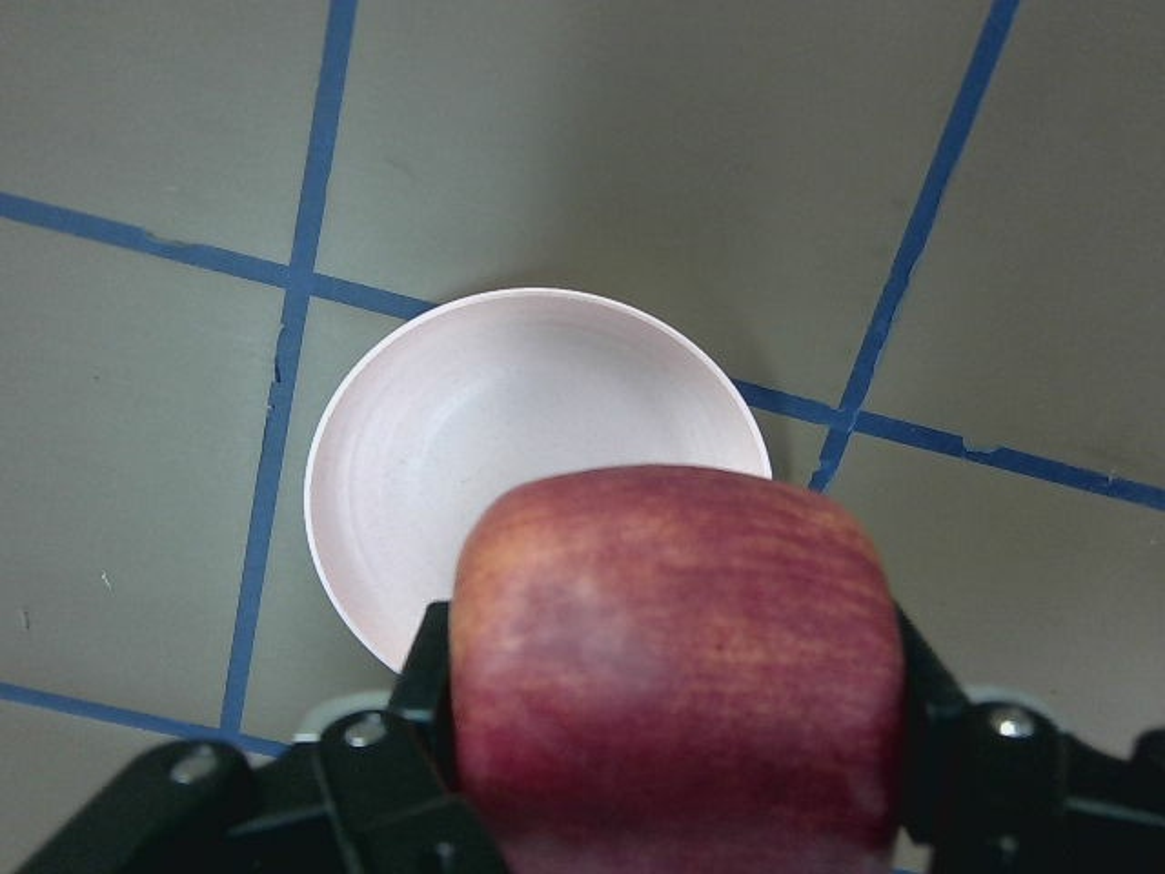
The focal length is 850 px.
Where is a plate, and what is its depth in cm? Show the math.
Pixel: (512, 386)
Endpoints: (310, 544), (692, 344)
Span in the image = √((692 - 310)² + (544 - 344)²) = 431 px
True span ≈ 17.9 cm
Distance from the camera = focal length × true span / span in the image = 850 × 17.9 / 431 = 35.3 cm
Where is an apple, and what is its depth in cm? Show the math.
Pixel: (678, 647)
Endpoints: (452, 670), (901, 670)
Span in the image = 901 - 452 = 449 px
True span ≈ 6.5 cm
Distance from the camera = focal length × true span / span in the image = 850 × 6.5 / 449 = 12.3 cm
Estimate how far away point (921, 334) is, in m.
0.36
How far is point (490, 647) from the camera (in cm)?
12.0
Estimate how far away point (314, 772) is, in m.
0.10
